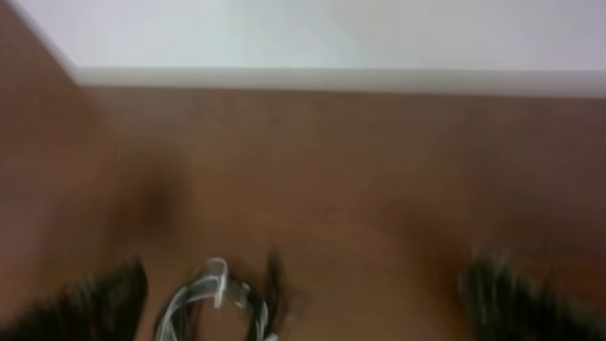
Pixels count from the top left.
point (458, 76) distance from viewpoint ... 54.4 centimeters.
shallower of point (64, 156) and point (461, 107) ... Point (461, 107).
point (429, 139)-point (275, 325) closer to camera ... Point (275, 325).
